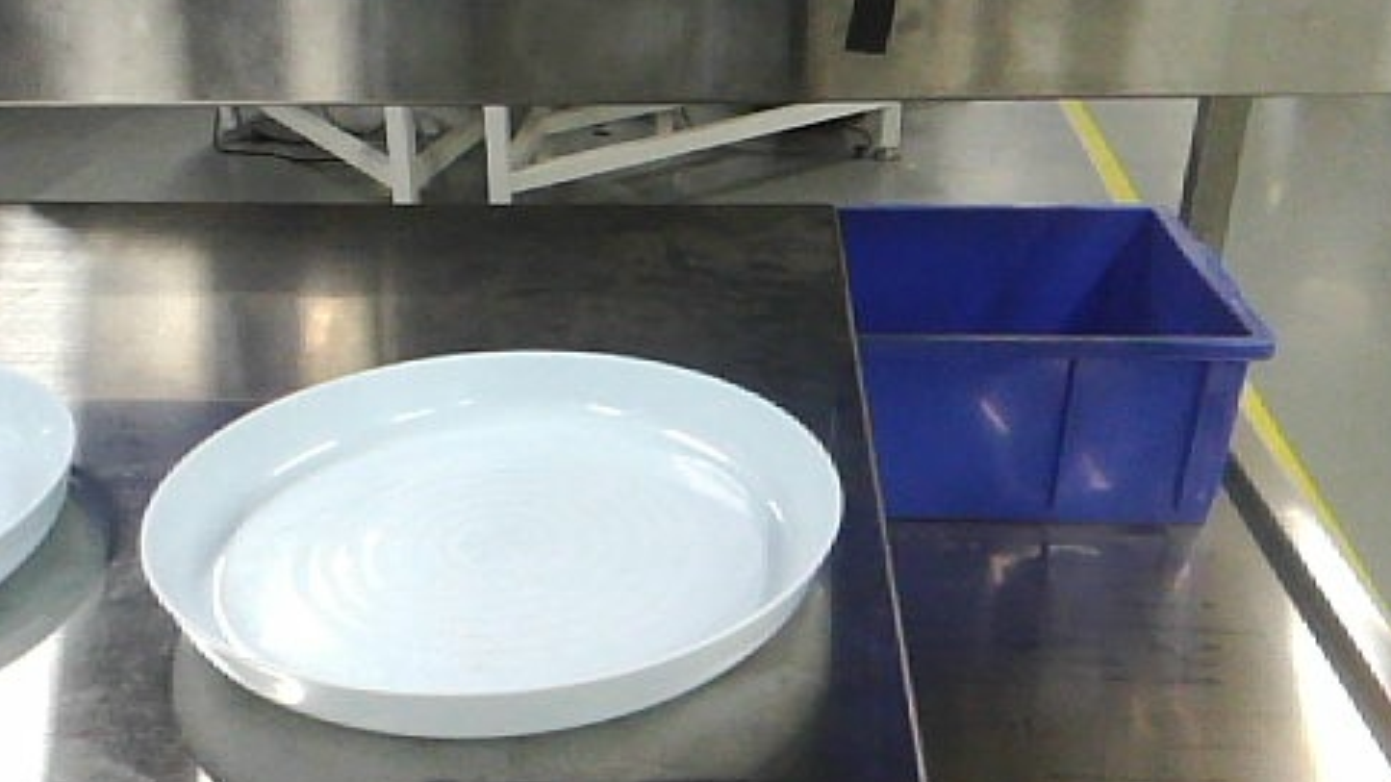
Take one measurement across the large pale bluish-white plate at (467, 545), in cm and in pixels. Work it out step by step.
True size ~ 17.7 cm
Opposite edges: (145, 564), (837, 524)
Apparent size = sqrt((837 - 145)**2 + (564 - 524)**2) = 693 px
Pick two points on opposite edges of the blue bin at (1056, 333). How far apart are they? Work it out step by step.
True size ~ 28.0 cm
Opposite edges: (1056, 209), (1056, 520)
Apparent size = 520 - 209 = 311 px
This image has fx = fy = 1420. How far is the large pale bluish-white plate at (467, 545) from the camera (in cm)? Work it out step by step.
Depth = focal length * true size / apparent size = 1420 * 17.7 / 693 = 36.3 cm
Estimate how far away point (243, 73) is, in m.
0.66
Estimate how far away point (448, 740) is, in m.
0.33
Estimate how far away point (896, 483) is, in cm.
119.7
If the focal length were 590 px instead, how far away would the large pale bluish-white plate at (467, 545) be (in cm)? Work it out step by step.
Depth = focal length * true size / apparent size = 590 * 17.7 / 693 = 15.1 cm
